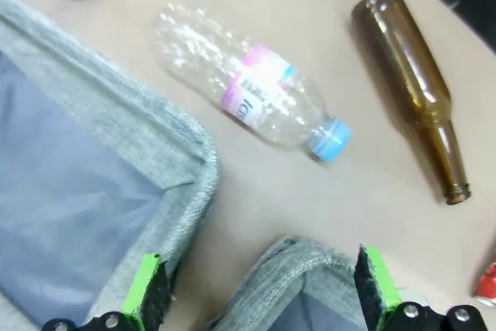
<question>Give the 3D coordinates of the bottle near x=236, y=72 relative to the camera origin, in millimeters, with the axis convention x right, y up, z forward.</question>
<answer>-10, 65, 236</answer>
